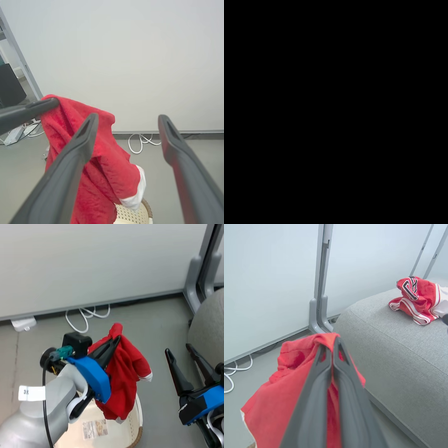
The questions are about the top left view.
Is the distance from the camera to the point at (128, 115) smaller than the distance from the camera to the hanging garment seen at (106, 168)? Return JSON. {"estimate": false}
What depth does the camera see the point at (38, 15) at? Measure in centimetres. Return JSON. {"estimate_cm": 63.1}
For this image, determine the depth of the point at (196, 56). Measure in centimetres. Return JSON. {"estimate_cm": 52.0}
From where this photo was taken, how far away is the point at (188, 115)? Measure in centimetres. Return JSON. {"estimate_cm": 65.4}
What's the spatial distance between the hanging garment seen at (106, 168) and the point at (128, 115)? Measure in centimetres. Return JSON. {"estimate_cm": 60.0}
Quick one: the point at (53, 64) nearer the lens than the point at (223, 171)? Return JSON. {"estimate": false}
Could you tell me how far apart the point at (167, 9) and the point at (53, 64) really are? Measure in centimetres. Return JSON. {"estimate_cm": 53.6}
